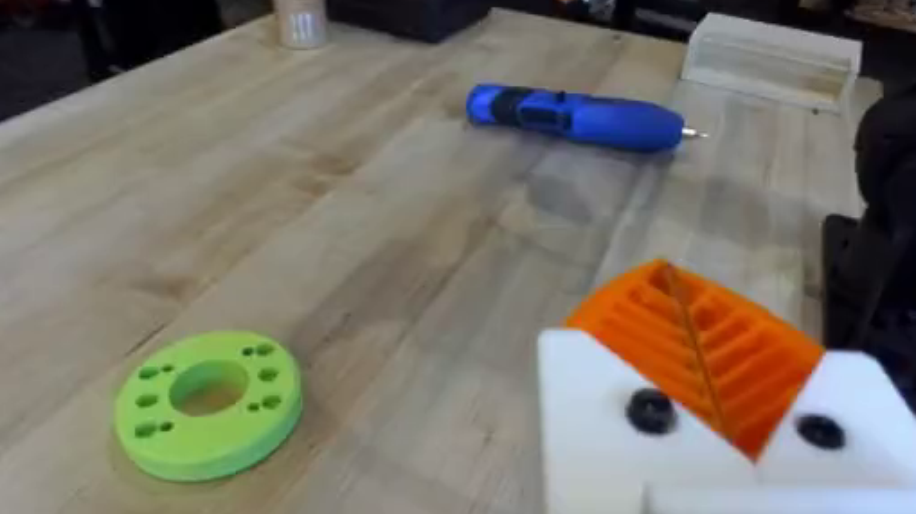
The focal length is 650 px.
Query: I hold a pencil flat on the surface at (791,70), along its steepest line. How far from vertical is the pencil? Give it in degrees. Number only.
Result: 18
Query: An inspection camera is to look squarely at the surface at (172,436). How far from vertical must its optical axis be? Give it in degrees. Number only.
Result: 3
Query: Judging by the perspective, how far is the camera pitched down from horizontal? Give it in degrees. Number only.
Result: 37
